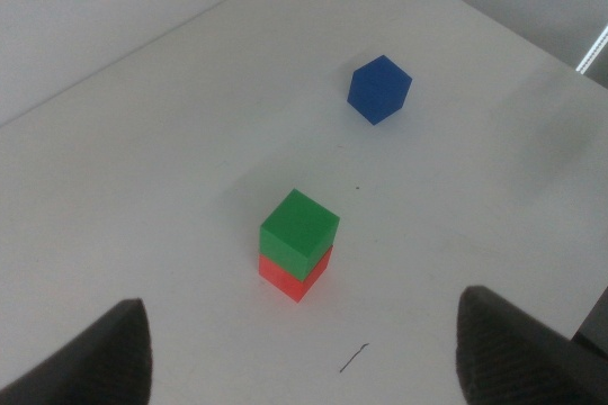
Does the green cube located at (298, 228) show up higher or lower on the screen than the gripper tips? higher
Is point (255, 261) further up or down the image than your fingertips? up
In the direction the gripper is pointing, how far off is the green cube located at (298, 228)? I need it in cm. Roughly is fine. 29
